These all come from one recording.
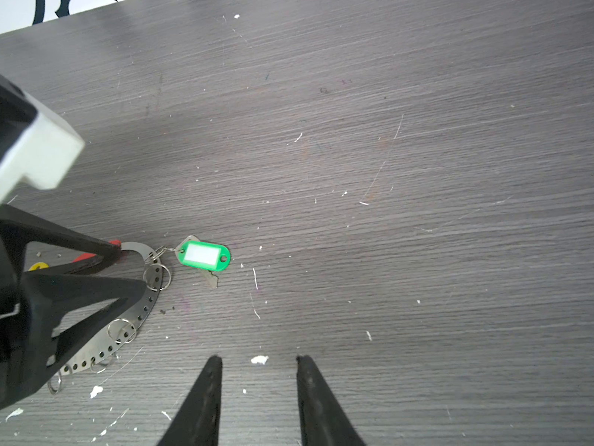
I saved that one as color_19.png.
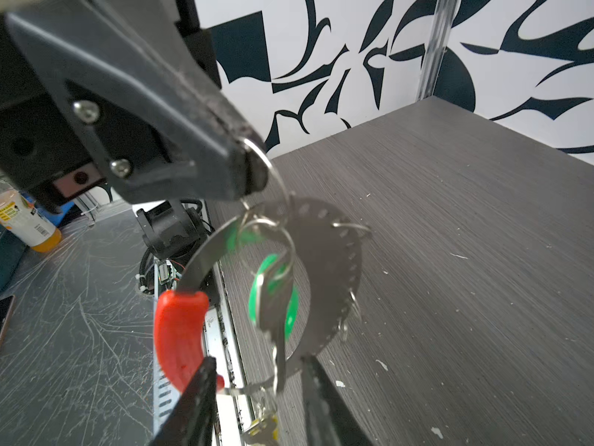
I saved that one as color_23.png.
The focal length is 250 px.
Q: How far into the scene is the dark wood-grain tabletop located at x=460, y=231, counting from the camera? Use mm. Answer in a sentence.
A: The range from the camera to the dark wood-grain tabletop located at x=460, y=231 is 473 mm.
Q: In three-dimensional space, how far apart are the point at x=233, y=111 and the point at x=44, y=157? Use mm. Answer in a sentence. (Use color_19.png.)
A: The distance from the point at x=233, y=111 to the point at x=44, y=157 is 205 mm.
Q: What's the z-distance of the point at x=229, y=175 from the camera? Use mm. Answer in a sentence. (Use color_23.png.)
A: Seen from the camera, the point at x=229, y=175 lies at a depth of 59 mm.
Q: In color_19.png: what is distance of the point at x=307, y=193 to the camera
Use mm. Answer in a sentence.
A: Along the camera's viewing axis, the point at x=307, y=193 is 232 mm out.
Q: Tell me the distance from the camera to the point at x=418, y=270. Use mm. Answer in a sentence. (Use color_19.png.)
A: The point at x=418, y=270 lies at roughly 204 mm from the camera.
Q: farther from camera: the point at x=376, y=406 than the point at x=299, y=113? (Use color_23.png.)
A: No.
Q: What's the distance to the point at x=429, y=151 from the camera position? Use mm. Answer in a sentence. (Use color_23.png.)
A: The point at x=429, y=151 lies at roughly 630 mm from the camera.
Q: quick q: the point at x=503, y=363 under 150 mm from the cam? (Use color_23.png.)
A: No.
